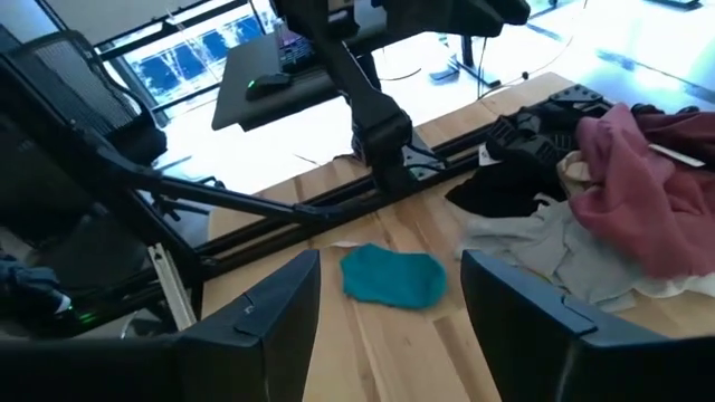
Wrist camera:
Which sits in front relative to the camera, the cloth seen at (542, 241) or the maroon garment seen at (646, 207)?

The maroon garment is in front.

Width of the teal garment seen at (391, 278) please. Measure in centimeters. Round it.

About 8 centimeters across.

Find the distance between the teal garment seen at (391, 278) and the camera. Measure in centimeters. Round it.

Close to 50 centimeters.

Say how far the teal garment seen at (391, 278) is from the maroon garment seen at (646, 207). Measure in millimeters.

Somewhere around 297 millimeters.

